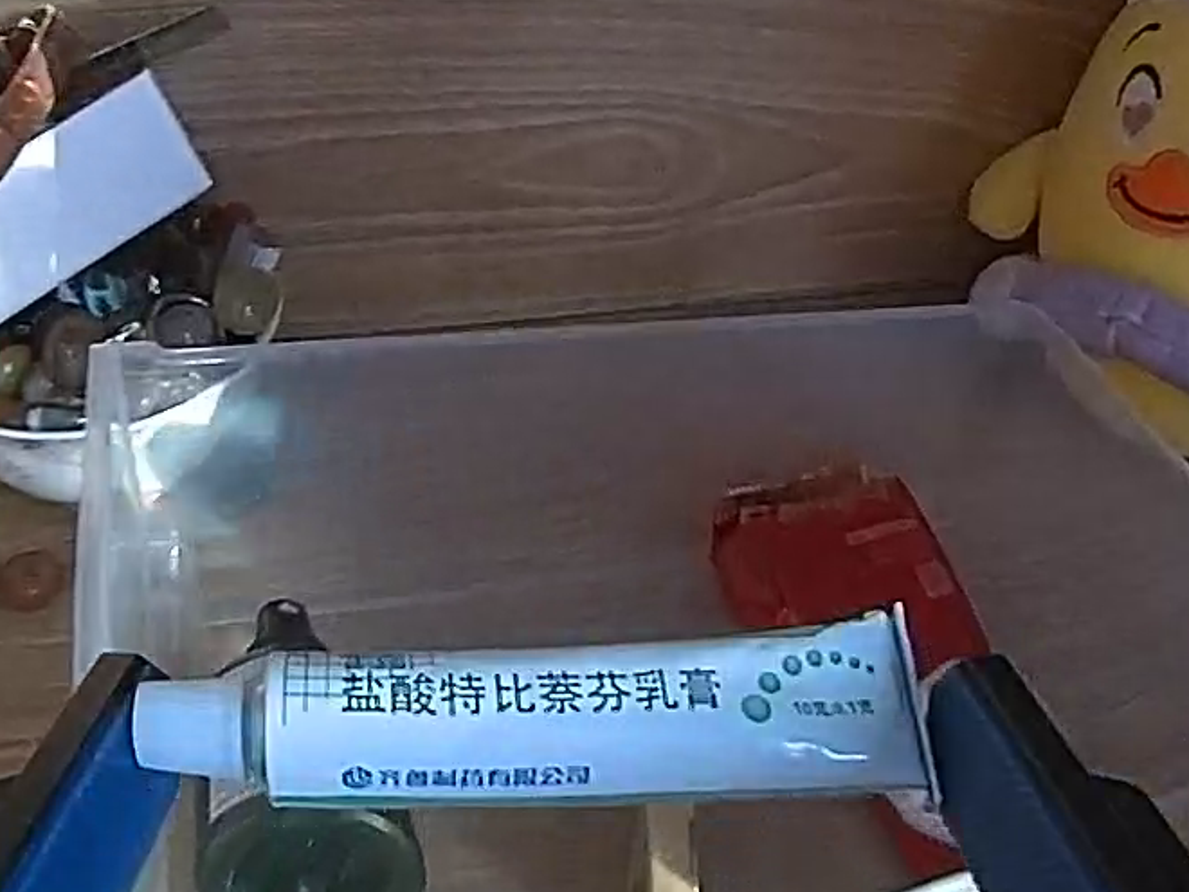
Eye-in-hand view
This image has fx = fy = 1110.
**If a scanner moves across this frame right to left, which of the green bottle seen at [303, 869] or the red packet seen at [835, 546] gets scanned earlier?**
The red packet

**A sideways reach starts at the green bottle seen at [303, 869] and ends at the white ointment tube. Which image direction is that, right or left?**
Right

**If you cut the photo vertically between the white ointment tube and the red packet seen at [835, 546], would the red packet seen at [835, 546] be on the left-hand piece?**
No

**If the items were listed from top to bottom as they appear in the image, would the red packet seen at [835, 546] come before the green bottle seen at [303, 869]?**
Yes

